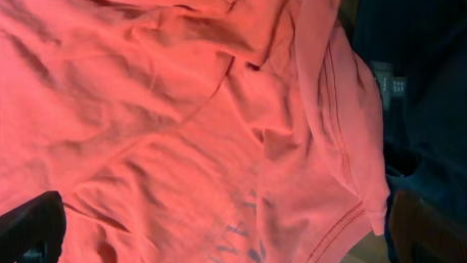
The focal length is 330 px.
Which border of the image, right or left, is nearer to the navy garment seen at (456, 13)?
Right
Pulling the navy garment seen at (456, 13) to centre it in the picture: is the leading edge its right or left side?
Left
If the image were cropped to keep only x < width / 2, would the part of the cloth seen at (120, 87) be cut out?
No
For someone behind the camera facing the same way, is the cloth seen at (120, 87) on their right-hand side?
No
